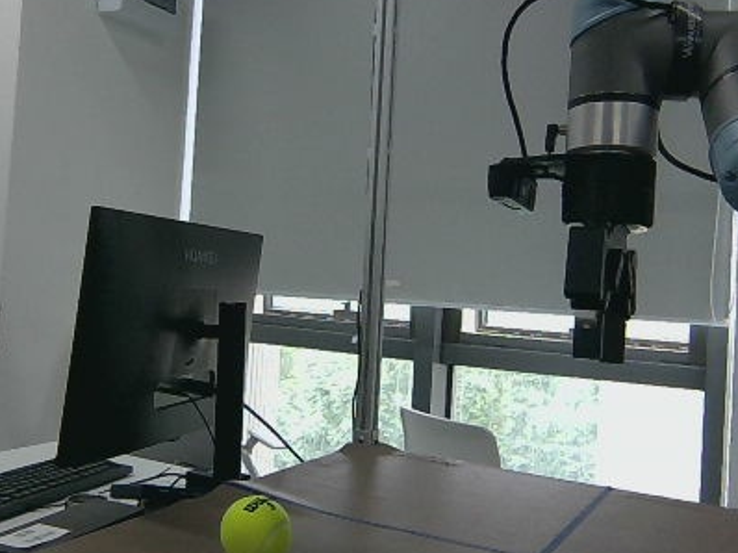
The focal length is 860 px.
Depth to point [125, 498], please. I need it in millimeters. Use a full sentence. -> Point [125, 498] is at a depth of 1238 mm.
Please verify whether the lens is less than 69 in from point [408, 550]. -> Yes.
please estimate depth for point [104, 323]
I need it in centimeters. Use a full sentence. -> The estimated depth of point [104, 323] from the camera is 104.0 cm.
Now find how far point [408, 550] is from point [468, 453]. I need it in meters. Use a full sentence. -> The actual distance between point [468, 453] and point [408, 550] is close to 1.241 m.
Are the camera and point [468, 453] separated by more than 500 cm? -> No.
